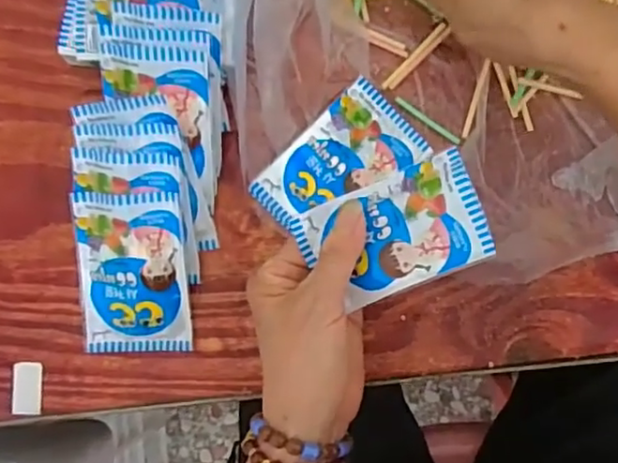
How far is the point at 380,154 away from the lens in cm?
41.2

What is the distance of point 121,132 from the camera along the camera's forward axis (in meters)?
0.388

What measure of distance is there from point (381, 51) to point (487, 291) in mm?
178

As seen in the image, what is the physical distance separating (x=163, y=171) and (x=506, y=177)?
0.218m

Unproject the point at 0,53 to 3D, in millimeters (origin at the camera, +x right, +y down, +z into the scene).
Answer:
(-201, -118, 440)

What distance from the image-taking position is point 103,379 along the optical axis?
41.4cm

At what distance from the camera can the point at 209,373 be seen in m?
0.415

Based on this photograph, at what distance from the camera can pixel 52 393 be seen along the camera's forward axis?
41.8 centimetres

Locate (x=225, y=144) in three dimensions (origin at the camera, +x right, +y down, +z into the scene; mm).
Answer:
(-53, -58, 421)

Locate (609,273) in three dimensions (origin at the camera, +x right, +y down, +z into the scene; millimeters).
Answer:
(206, 28, 401)

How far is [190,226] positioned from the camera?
1.333 ft

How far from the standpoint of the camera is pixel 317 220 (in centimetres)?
35.3

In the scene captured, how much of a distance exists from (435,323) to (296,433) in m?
0.131

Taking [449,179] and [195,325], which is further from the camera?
[195,325]

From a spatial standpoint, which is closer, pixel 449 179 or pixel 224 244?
pixel 449 179

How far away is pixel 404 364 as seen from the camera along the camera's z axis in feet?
1.328

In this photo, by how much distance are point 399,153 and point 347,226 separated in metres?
0.098

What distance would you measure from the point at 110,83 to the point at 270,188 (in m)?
0.113

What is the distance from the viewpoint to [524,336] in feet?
1.313
